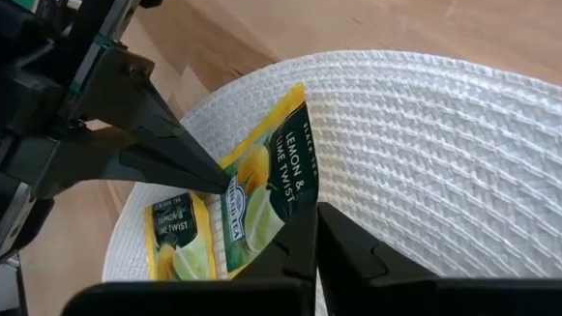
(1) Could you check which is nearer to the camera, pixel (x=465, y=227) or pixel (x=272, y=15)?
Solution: pixel (x=465, y=227)
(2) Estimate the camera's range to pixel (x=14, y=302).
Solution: 38.9 cm
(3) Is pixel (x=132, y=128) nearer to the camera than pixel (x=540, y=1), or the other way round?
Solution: pixel (x=540, y=1)
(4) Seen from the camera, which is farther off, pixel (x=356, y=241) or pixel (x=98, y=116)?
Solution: pixel (x=98, y=116)
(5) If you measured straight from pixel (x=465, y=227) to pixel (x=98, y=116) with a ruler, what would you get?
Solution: 15.4 cm
